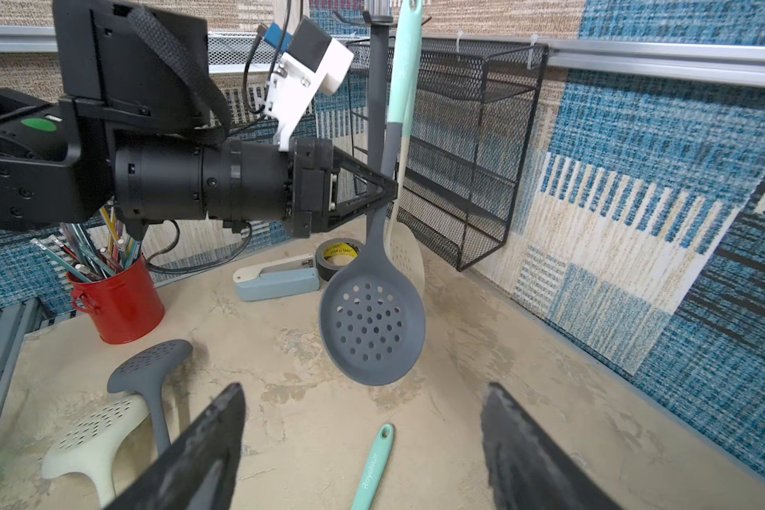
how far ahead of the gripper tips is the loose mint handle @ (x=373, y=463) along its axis 14.1cm in the pointing direction.
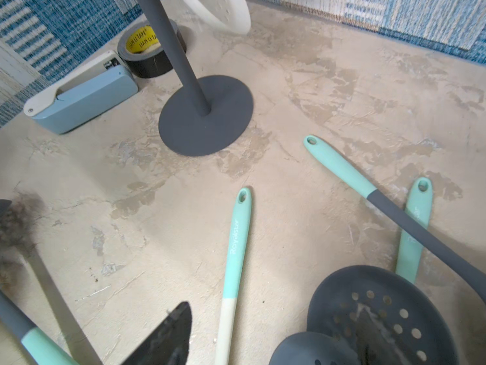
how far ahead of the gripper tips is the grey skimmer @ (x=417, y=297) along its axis 4.4cm in the pointing direction.
